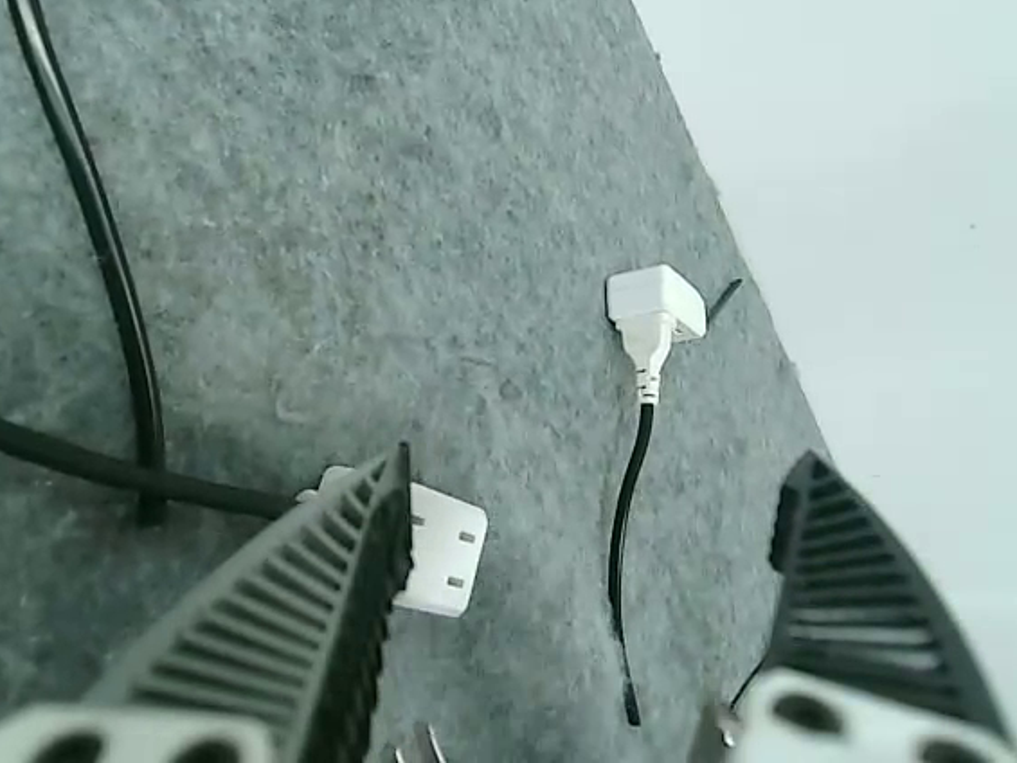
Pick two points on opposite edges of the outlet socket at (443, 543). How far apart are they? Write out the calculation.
Physical size ≈ 2.9 cm
Opposite edges: (434, 613), (450, 497)
Size in pixels = sqrt((450 - 434)^2 + (613 - 497)^2) = 117 px
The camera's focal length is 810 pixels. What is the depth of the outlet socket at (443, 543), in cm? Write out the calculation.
Depth = focal length * physical size / size in pixels = 810 * 2.9 / 117 = 20.1 cm
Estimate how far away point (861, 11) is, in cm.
39.6
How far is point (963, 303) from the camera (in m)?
0.49
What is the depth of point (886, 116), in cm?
42.8
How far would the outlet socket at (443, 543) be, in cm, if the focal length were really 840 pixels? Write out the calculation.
Depth = focal length * physical size / size in pixels = 840 * 2.9 / 117 = 20.8 cm
